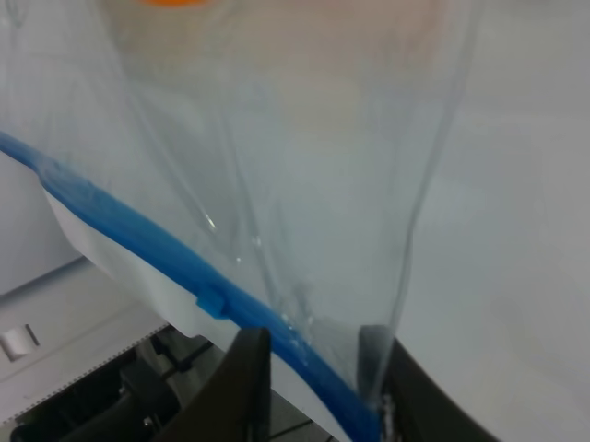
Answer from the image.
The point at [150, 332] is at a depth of 149.7 cm.
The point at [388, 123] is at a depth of 18.9 cm.
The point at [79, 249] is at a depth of 72.1 cm.
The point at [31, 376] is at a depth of 133.0 cm.
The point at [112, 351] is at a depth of 144.2 cm.
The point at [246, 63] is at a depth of 23.8 cm.
